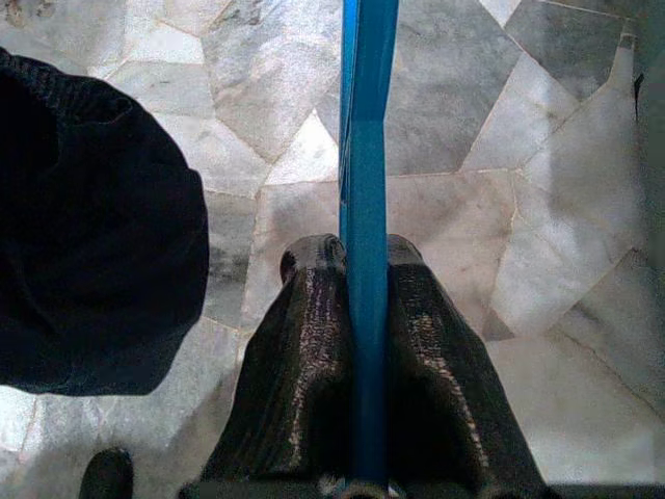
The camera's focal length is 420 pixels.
Operator: Would the spot at (568, 29) be farther from the viewpoint than the spot at (579, 272)?
1. Yes 2. No
Robot: 1.
Operator: Check which of the spot at (361, 95) and the spot at (75, 20) is farther from the camera.
1. the spot at (361, 95) 2. the spot at (75, 20)
Robot: 2.
Operator: Find the depth of the spot at (538, 119).
1. 122.9 cm 2. 278.4 cm 3. 185.0 cm 4. 81.7 cm
Robot: 4.
Operator: Which object has the greater depth, the spot at (170, 453) or the spot at (170, 98)?
1. the spot at (170, 453) 2. the spot at (170, 98)
Robot: 2.
